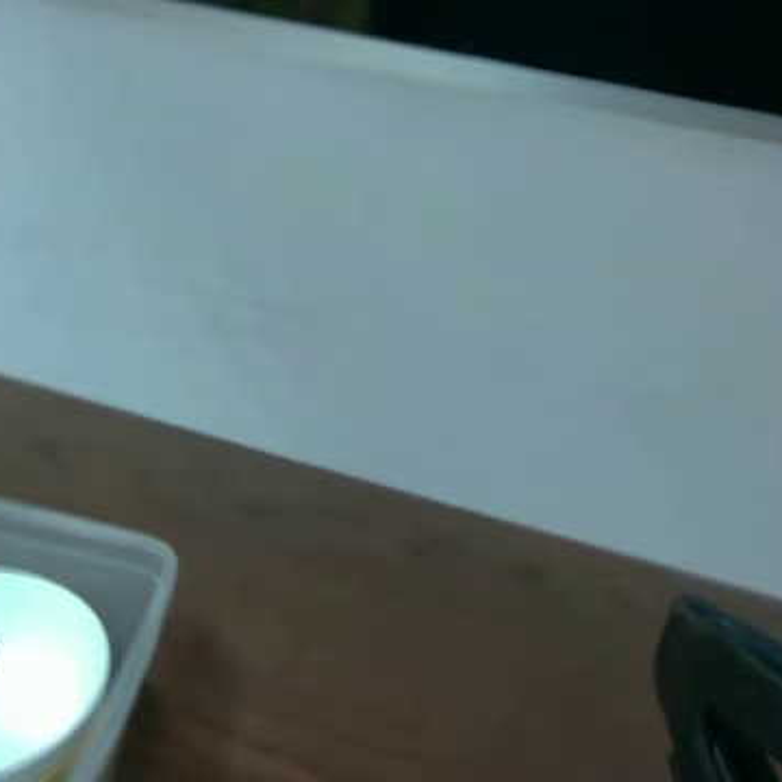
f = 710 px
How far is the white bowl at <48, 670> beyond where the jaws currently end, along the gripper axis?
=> Roughly 16.0 cm ahead of the tips.
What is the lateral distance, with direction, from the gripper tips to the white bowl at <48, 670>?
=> Just about 11.8 cm to the left.
